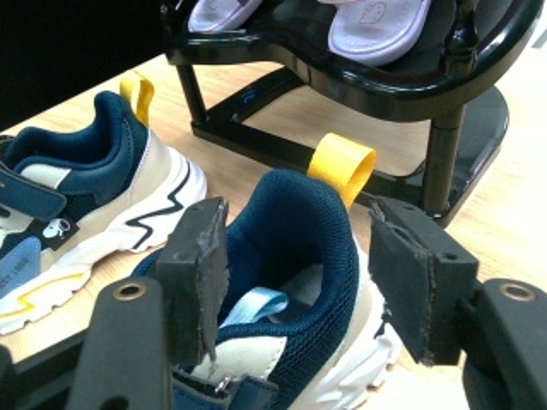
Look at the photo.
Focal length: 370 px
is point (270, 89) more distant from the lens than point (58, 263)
yes
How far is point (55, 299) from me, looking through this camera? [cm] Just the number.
25.2
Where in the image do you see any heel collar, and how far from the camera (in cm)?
(291, 214), 15.3cm
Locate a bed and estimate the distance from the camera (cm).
not in the image
